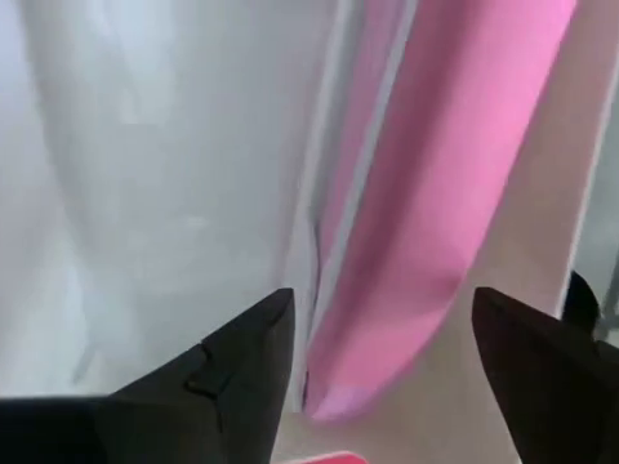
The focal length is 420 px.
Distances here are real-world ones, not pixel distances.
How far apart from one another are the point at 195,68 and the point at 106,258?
0.069 m

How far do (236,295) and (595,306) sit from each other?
0.147 metres

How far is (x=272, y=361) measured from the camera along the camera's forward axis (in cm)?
8.5

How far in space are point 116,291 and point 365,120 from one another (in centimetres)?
10.5

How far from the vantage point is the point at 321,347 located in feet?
0.392

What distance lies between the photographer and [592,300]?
164 mm

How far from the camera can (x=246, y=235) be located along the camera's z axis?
14.9cm

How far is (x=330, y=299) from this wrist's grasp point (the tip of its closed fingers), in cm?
1.6

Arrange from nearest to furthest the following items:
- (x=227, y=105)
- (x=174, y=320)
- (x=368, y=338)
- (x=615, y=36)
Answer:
1. (x=615, y=36)
2. (x=368, y=338)
3. (x=227, y=105)
4. (x=174, y=320)

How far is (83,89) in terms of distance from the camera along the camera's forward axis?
12.9 cm

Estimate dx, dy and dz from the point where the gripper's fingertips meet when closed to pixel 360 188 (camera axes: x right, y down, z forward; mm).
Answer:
(-9, -29, -6)

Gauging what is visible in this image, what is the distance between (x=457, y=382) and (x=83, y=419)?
0.392 ft

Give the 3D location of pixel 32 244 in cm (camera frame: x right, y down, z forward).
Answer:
(-8.8, 0.4, 14.2)

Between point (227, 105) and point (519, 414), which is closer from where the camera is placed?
point (519, 414)

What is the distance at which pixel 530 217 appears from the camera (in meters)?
0.098

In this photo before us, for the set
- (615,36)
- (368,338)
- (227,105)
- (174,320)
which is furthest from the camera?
(174,320)

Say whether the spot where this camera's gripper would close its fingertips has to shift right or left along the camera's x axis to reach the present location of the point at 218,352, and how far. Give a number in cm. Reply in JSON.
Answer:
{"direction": "left", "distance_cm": 3.7}

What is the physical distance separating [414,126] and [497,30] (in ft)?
0.076

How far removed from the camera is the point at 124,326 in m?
0.154

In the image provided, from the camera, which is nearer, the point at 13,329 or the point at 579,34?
the point at 579,34

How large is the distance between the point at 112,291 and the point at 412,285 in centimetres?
10.5

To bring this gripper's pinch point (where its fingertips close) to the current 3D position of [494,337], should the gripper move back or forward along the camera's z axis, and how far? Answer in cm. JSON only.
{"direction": "back", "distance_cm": 1.8}

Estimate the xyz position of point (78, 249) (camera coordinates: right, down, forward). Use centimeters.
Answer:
(-7.6, 0.6, 14.4)

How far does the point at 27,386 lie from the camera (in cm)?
15.4

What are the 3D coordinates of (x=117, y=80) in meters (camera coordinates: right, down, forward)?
(-0.057, -0.045, 0.130)

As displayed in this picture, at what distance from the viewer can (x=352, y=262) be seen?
10.4 cm

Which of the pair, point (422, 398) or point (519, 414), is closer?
point (519, 414)
